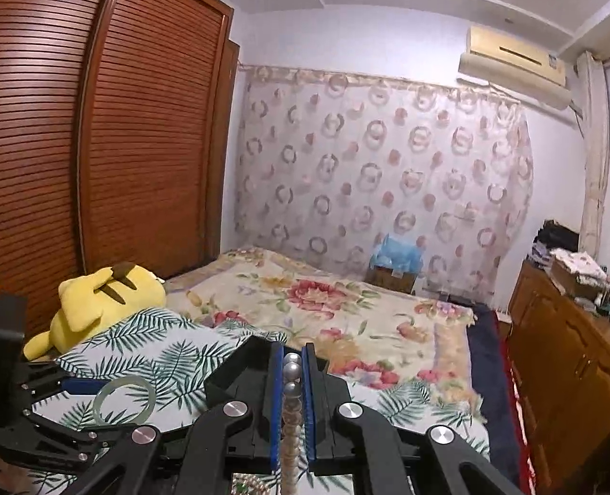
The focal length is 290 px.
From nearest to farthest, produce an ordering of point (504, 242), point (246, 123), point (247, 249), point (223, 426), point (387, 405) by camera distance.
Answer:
point (223, 426), point (387, 405), point (247, 249), point (504, 242), point (246, 123)

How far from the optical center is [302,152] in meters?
2.213

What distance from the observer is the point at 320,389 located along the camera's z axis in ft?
0.282

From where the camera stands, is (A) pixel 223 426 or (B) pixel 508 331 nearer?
(A) pixel 223 426

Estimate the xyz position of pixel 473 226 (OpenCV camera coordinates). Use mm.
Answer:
(1216, -180, 1879)

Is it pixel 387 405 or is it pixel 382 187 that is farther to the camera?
pixel 382 187

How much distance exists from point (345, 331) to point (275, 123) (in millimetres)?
1783

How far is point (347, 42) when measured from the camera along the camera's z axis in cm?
190.1

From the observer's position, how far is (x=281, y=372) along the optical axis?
3.77 inches

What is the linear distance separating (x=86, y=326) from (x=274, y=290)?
87.2 centimetres

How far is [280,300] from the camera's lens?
1.257 meters

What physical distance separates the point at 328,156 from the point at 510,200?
1403mm

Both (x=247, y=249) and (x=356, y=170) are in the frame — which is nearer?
(x=247, y=249)

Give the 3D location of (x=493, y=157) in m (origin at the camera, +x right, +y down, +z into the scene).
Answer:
(1.341, -0.676, 1.722)

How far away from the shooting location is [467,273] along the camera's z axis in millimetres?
1942

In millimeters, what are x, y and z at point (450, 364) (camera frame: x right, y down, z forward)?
(543, 415, 929)

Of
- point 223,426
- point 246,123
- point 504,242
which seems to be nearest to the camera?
point 223,426

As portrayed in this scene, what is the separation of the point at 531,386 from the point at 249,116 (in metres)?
2.787

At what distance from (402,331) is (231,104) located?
2164mm

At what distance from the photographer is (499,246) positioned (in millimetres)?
1819

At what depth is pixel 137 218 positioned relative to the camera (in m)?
1.055

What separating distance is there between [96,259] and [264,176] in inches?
65.00

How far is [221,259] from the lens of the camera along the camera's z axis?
59.83 inches
